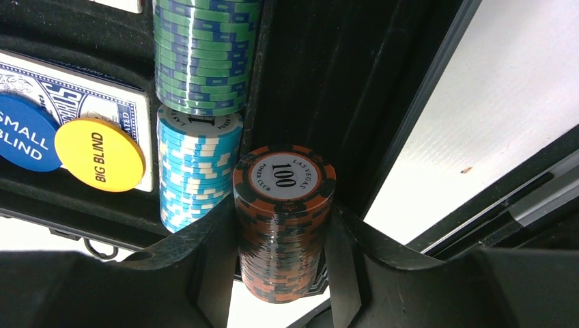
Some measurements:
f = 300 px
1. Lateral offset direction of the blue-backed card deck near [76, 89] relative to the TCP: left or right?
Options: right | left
left
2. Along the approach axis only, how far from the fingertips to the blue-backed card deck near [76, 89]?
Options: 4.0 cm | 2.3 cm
4.0 cm
